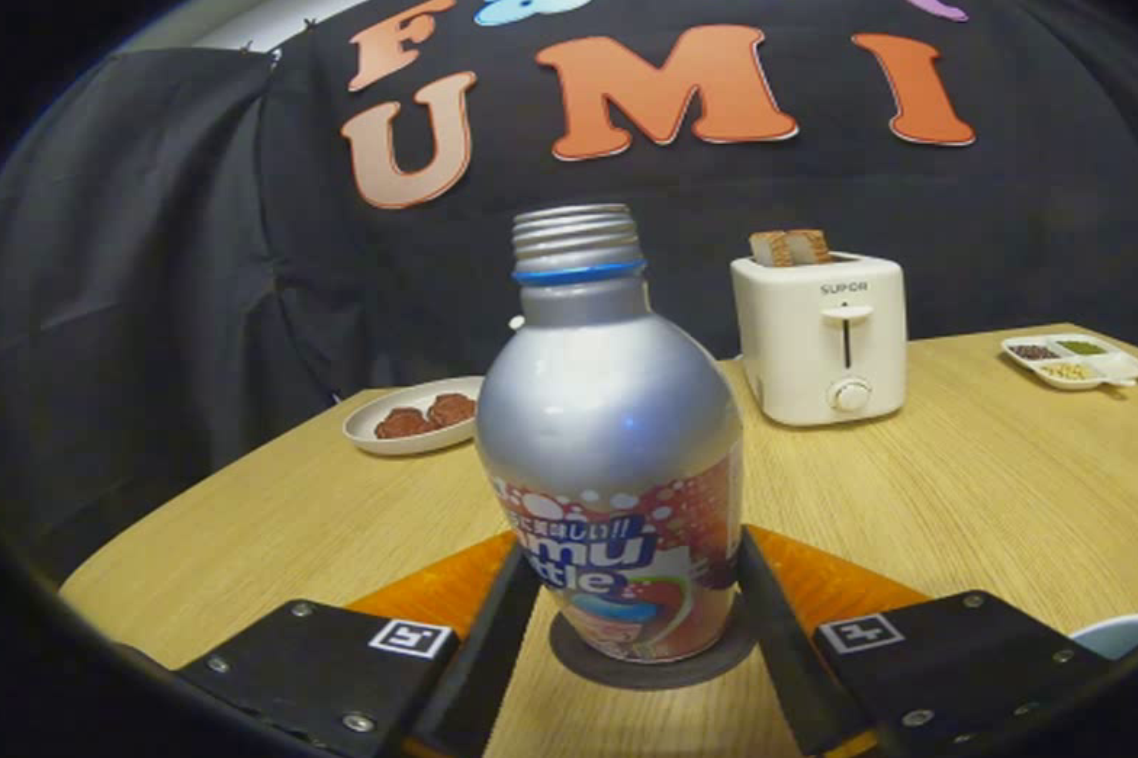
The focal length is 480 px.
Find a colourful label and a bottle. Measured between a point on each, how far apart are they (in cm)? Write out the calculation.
Colourful label: pixel (632, 553), depth ~ 10.3 cm
Bottle: pixel (606, 418), depth ~ 9.4 cm
Difference in the image plane ~ 3.8 cm
Depth difference = 10.3 - 9.4 = 0.9 cm
Distance = sqrt(difference in the image plane**2 + depth difference**2) = sqrt(3.8**2 + 0.9**2) = 3.9 cm
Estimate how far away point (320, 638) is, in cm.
6.4
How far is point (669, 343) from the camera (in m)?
0.106
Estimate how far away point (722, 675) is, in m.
0.145
